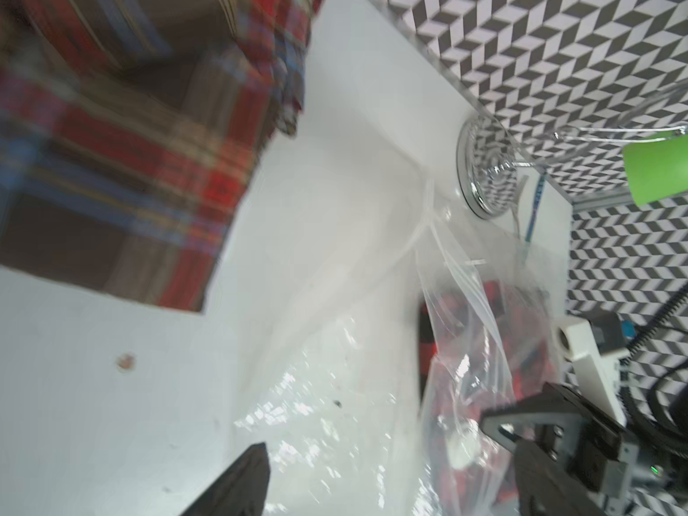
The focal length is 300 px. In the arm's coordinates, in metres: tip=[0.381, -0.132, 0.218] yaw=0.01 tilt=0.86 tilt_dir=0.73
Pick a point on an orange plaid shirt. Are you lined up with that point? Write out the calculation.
Orange plaid shirt: pixel (85, 155)
Going straight down, the gripper lands at: (203, 345)
Error right in the image ≈ -0.074 m
Error up in the image ≈ 0.120 m
Image right, in the arm's axes = (cos(yaw), sin(yaw)) = (cos(0.01), sin(0.01)) = (1.000, 0.010)
Image up, in the arm's axes = (-sin(yaw), cos(yaw)) = (-0.010, 1.000)
Move = error right × image right + error up × image up = -0.074 × (1.000, 0.010) + 0.120 × (-0.010, 1.000) = (-0.075, 0.119) m
New position = tip + move = (0.381, -0.132) + (-0.075, 0.119) = (0.306, -0.013) m
Length of the move = √((-0.075)² + 0.119²) = 0.141 m
Lined up (within 0.02 m)? 0.141 ≥ 0.02, so no
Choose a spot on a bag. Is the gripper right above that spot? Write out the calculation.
Bag: pixel (340, 410)
Going straight down, the gripper lands at: (203, 345)
Error right in the image ≈ 0.138 m
Error up in the image ≈ -0.083 m
Image right, in the arm's axes = (cos(yaw), sin(yaw)) = (cos(0.01), sin(0.01)) = (1.000, 0.010)
Image up, in the arm's axes = (-sin(yaw), cos(yaw)) = (-0.010, 1.000)
Move = error right × image right + error up × image up = 0.138 × (1.000, 0.010) + (-0.083) × (-0.010, 1.000) = (0.139, -0.082) m
New position = tip + move = (0.381, -0.132) + (0.139, -0.082) = (0.520, -0.214) m
Length of the move = √(0.139² + (-0.082)²) = 0.161 m
Lined up (within 0.02 m)? 0.161 ≥ 0.02, so no
